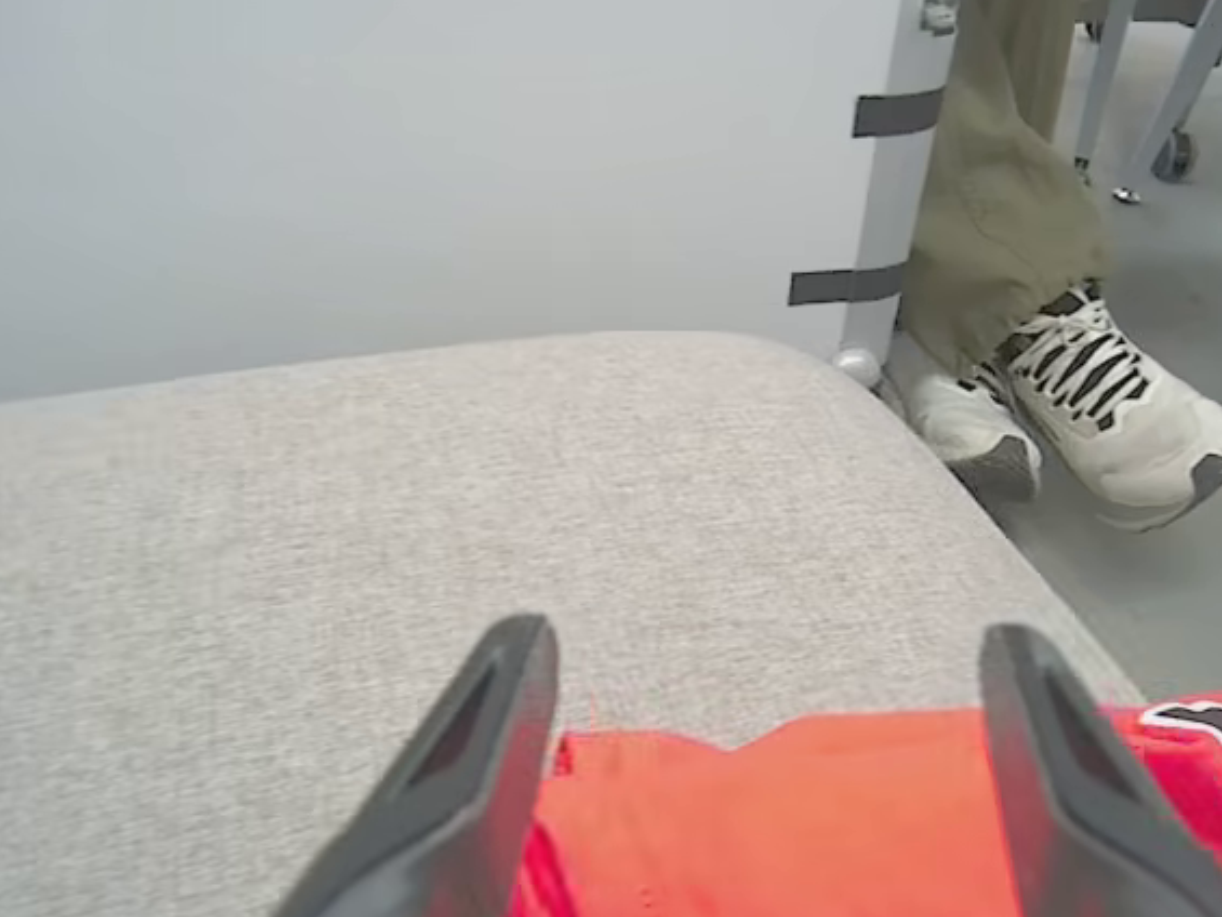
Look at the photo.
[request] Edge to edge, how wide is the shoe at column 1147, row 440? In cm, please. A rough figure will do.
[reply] 10 centimeters.
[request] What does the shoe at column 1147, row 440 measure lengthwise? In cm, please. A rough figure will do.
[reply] 20 centimeters.
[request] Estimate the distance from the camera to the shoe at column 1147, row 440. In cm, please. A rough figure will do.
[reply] 84 centimeters.
